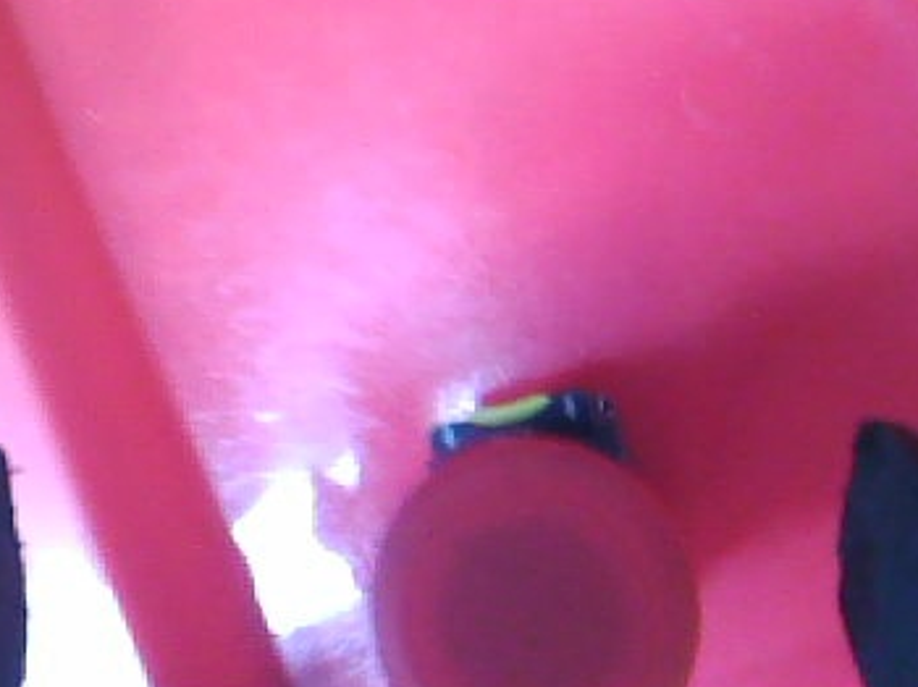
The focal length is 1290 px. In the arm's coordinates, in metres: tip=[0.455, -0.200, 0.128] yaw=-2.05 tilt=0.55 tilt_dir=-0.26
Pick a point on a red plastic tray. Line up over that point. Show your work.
Red plastic tray: pixel (709, 3)
Going straight down, the gripper lands at: (493, 508)
Offset right in the picture: about 0.034 m
Offset up in the picture: about 0.080 m
Picture right, in the arm's axes = (cos(yaw), sin(yaw)) = (cos(-2.05), sin(-2.05)) = (-0.461, -0.887)
Picture up, in the arm's axes = (-sin(yaw), cos(yaw)) = (0.887, -0.461)
Move = offset right * picture right + offset up * picture up = 0.034 * (-0.461, -0.887) + 0.080 * (0.887, -0.461) = (0.055, -0.067) m
Target = tip + move = (0.455, -0.200) + (0.055, -0.067) = (0.510, -0.267) m
Distance to move = sqrt(0.055^2 + (-0.067)^2) = 0.087 m
Lined up already (within 0.02 m)? 0.087 >= 0.02, so no
